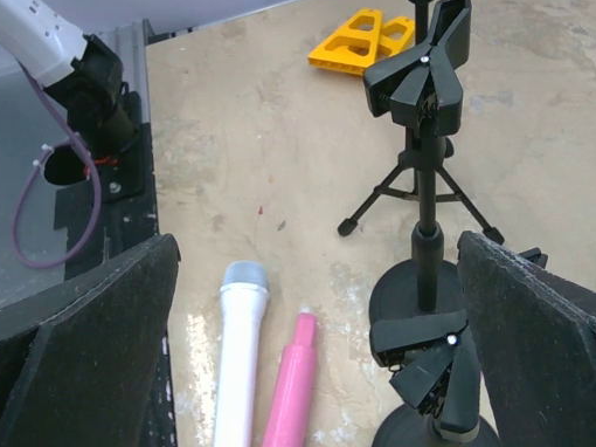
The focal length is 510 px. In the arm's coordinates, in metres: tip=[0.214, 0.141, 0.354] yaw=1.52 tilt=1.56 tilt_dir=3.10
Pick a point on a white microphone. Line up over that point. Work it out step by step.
White microphone: at (245, 281)
Going straight down, the gripper lands: below the picture
Error right in the picture ≈ -0.112 m
Error up in the picture ≈ 0.181 m
Picture right, in the arm's axes = (cos(yaw), sin(yaw)) = (cos(1.52), sin(1.52)) = (0.051, 0.999)
Picture up, in the arm's axes = (-sin(yaw), cos(yaw)) = (-0.999, 0.051)
Move = error right · picture right + error up · picture up = -0.112 · (0.051, 0.999) + 0.181 · (-0.999, 0.051) = (-0.187, -0.103) m
Goal = tip + move = (0.214, 0.141) + (-0.187, -0.103) = (0.027, 0.038) m
Length of the move = √((-0.187)² + (-0.103)²) = 0.213 m
Lined up before the move (within 0.02 m)? 0.213 ≥ 0.02, so no
